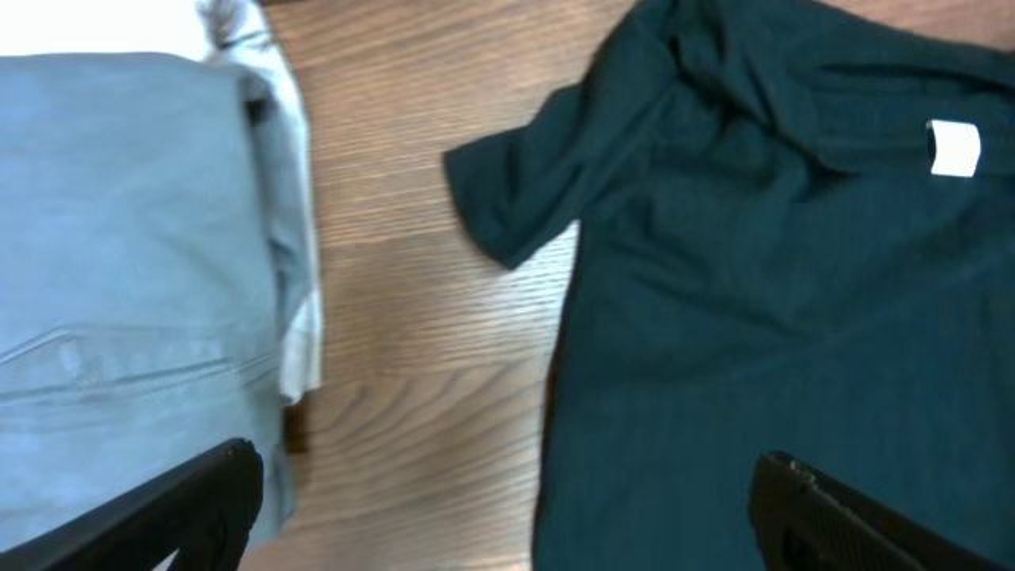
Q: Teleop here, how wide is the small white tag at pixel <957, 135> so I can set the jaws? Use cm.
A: 3.0 centimetres
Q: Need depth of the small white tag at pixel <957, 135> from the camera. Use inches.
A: The camera is 13.0 inches from the small white tag at pixel <957, 135>.
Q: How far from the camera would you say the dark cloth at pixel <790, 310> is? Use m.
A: It's 0.333 metres away.
